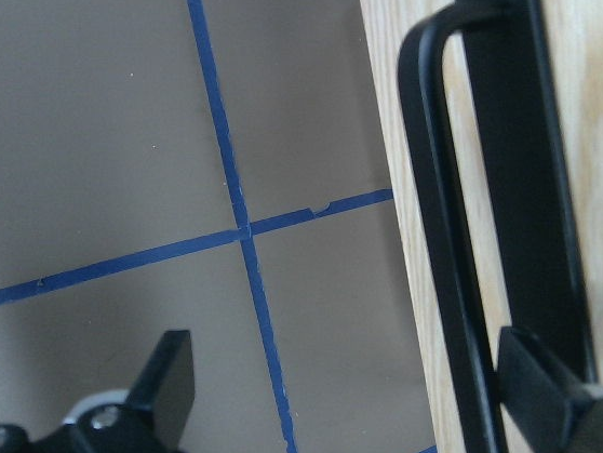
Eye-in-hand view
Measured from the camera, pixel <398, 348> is 16.8 inches away.
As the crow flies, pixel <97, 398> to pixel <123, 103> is 7.9 inches.
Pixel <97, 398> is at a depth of 13.7 inches.
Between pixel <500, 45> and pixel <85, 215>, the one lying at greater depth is pixel <85, 215>.
